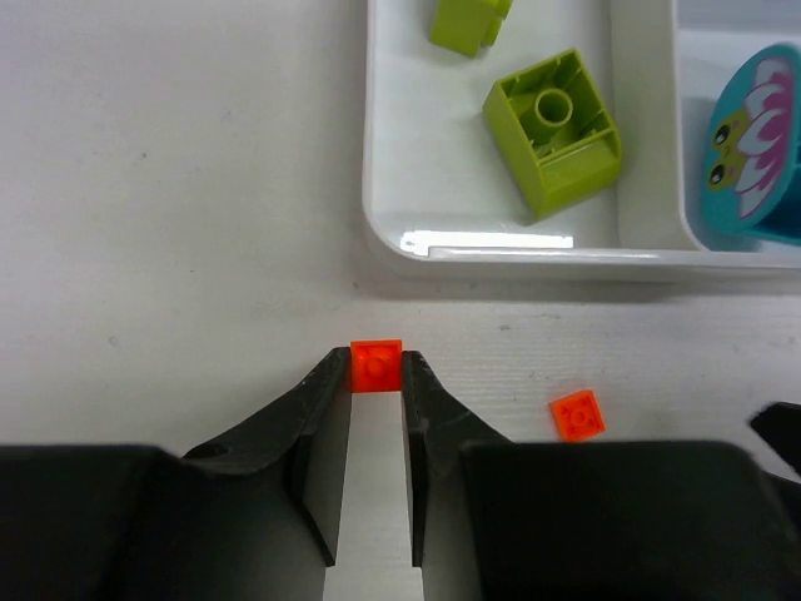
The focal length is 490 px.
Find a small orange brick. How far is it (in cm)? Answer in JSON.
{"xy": [577, 413], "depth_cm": 18.2}
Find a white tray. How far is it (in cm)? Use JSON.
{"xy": [446, 212], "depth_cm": 18.2}
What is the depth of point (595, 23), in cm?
19.0
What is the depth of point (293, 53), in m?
0.18
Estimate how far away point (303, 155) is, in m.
0.18
